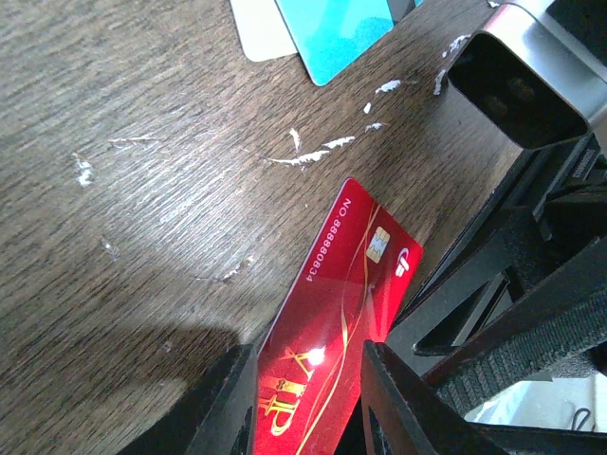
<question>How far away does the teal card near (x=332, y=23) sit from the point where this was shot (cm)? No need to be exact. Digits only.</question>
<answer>9</answer>
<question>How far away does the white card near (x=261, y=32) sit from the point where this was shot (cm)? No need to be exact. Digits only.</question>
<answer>8</answer>
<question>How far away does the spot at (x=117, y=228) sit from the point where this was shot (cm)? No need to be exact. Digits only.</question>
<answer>7</answer>
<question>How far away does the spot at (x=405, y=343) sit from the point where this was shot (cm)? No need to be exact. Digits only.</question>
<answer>14</answer>
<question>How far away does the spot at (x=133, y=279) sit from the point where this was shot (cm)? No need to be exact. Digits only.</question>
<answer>7</answer>
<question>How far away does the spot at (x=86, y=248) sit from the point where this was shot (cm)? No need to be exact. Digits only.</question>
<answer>7</answer>
